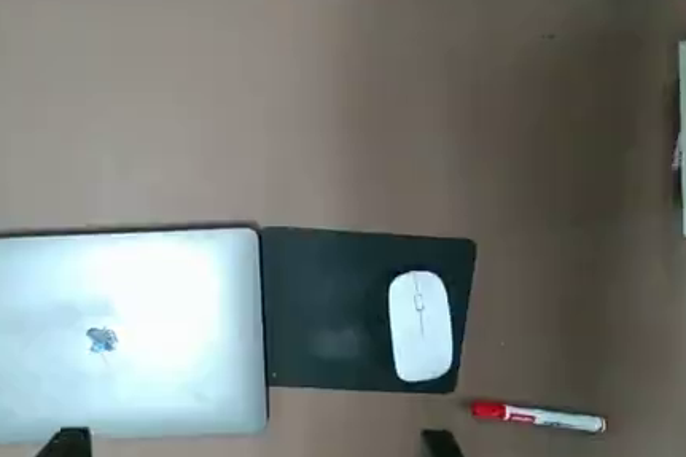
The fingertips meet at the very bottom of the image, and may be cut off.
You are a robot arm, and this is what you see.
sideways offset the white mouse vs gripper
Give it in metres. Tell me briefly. It comes to 0.120 meters right.
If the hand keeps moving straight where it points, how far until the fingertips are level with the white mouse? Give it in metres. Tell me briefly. Something like 0.424 meters.
